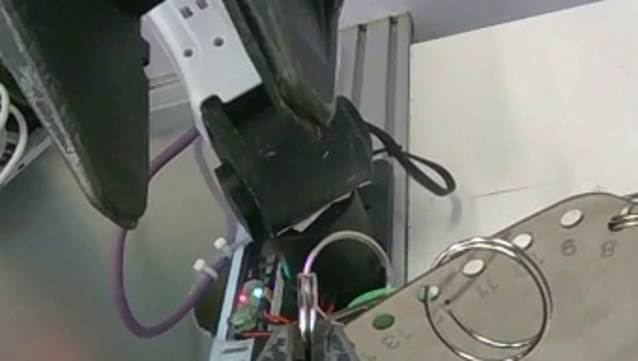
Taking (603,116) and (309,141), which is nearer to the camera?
(309,141)

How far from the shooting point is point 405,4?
30.48 inches

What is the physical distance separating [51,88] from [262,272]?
40.5 centimetres

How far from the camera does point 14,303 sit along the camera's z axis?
0.621 m

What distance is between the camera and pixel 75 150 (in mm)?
169

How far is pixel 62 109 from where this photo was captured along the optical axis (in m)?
0.170

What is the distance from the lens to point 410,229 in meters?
0.541

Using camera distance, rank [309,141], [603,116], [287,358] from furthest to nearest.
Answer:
1. [603,116]
2. [309,141]
3. [287,358]

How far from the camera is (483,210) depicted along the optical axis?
1.741 feet

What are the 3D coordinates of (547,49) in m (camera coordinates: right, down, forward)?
(0.179, -0.102, 0.645)

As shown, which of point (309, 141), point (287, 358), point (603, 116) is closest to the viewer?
point (287, 358)

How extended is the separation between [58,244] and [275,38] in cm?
54.8

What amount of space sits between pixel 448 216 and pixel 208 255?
0.180 metres

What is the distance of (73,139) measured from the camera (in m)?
0.169

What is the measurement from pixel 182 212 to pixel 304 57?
1.624 feet

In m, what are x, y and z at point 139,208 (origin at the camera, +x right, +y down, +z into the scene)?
(-0.039, 0.006, 0.177)

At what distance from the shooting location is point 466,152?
582 mm

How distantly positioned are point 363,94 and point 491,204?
0.608 feet

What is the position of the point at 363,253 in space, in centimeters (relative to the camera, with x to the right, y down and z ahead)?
(2.8, 4.6, 50.5)

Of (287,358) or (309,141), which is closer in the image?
(287,358)

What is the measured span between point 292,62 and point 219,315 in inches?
16.12

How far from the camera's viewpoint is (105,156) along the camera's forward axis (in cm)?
17.5
